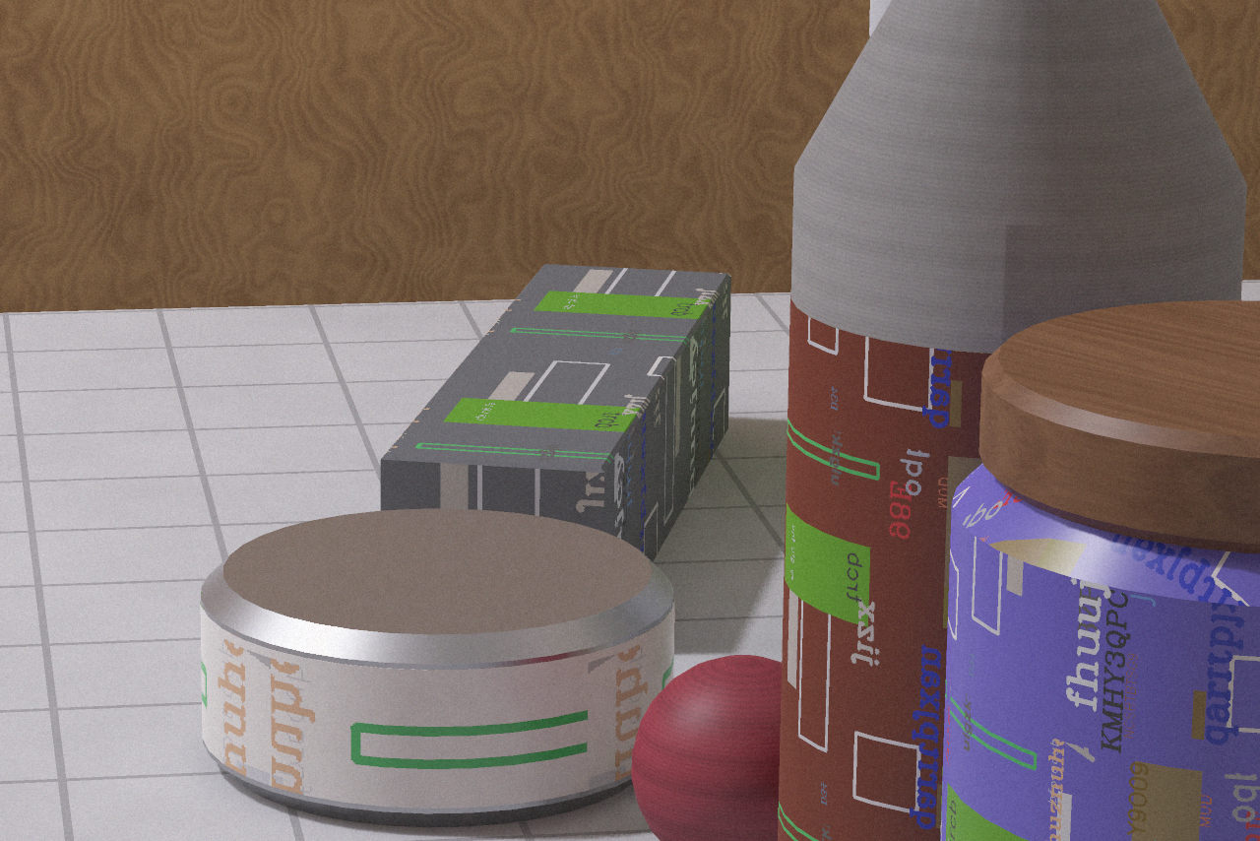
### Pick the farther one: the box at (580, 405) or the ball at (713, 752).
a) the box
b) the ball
a

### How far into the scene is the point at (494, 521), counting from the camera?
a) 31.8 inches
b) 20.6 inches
a

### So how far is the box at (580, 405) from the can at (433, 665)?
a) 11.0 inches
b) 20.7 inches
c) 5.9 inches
c

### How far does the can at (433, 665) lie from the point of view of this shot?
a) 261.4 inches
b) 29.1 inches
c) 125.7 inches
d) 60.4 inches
b

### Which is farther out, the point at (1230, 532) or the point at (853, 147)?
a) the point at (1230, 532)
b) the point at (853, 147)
b

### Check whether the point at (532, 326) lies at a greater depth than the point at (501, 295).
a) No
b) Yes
a

